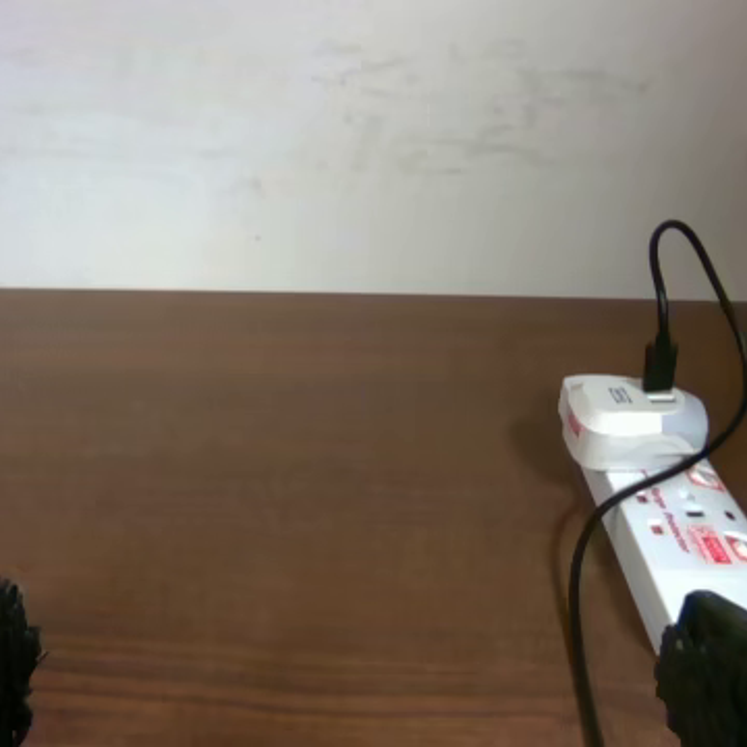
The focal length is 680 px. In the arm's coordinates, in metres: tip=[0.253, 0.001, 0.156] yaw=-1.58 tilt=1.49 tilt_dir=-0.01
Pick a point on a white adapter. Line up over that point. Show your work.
White adapter: pixel (689, 548)
Where the gripper would land: below the image
Gap right in the image: about 0.153 m
Gap up in the image: about 0.163 m
Image right, in the arm's axes = (cos(yaw), sin(yaw)) = (cos(-1.58), sin(-1.58)) = (-0.009, -1.000)
Image up, in the arm's axes = (-sin(yaw), cos(yaw)) = (1.000, -0.009)
Move = gap right * image right + gap up * image up = 0.153 * (-0.009, -1.000) + 0.163 * (1.000, -0.009) = (0.162, -0.154) m
Target = tip + move = (0.253, 0.001) + (0.162, -0.154) = (0.415, -0.153) m
Length of the move = sqrt(0.162^2 + (-0.154)^2) = 0.224 m
Lined up before the move (within 0.02 m)? 0.224 >= 0.02, so no
